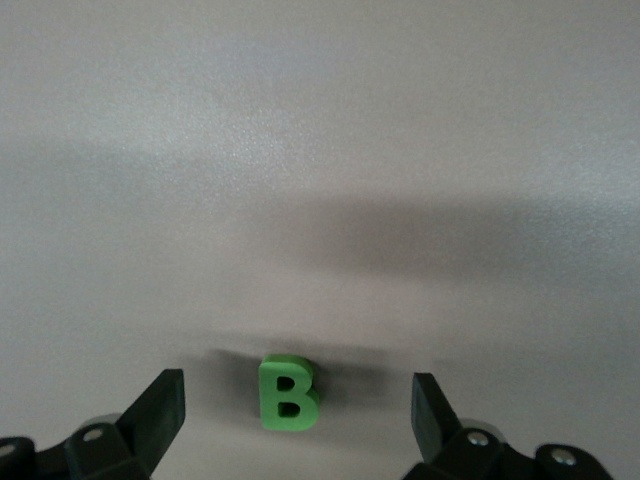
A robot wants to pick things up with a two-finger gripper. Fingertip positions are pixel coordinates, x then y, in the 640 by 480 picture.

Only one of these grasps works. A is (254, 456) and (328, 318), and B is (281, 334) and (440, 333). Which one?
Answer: A

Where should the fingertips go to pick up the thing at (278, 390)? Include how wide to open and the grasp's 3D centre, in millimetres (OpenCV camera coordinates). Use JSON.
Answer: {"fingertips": [[239, 385], [346, 389]], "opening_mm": 47, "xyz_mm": [-13, 62, 167]}

